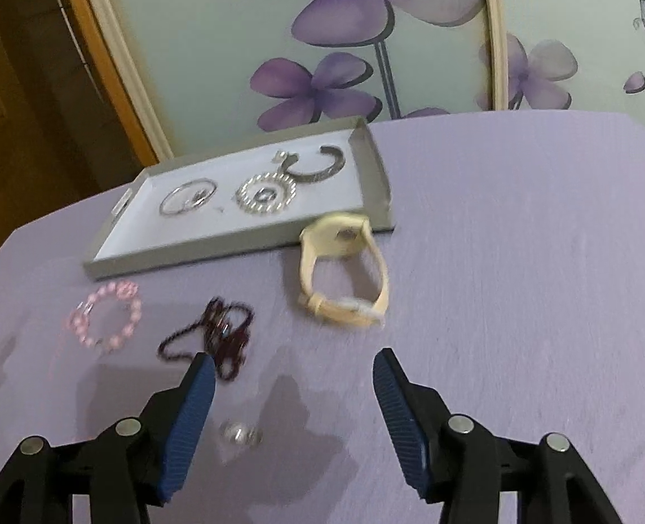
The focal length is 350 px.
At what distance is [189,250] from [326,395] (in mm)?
168

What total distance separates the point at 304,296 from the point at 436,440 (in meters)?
0.147

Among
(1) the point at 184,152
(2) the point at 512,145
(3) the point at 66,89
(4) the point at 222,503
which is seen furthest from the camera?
(3) the point at 66,89

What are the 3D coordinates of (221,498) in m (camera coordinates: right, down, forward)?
(-0.050, 0.123, 0.145)

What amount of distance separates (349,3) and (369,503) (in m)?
0.773

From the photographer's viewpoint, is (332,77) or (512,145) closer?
(512,145)

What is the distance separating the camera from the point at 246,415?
18.0 centimetres

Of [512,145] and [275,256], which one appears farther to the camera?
[512,145]

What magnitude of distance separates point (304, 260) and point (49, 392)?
0.792 ft

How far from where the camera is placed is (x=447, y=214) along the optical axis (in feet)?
0.892

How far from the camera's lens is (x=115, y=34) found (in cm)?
54.1

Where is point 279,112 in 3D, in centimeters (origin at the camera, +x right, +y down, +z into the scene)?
(-9.3, -34.0, 73.5)

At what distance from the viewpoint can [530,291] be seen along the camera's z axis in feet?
0.660

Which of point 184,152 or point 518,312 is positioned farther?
point 184,152

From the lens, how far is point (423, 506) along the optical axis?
128mm

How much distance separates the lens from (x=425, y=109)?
732 mm

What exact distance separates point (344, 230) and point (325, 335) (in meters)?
0.071

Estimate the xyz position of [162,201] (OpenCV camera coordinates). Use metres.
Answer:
(-0.193, -0.075, 0.386)

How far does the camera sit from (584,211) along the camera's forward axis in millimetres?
243

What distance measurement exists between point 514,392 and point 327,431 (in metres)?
0.103

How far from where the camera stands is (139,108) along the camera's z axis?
67.3 cm

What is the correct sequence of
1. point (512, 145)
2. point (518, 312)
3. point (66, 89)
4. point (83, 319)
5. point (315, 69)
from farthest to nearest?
point (66, 89) > point (315, 69) > point (512, 145) > point (83, 319) > point (518, 312)

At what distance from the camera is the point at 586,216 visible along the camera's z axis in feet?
0.779
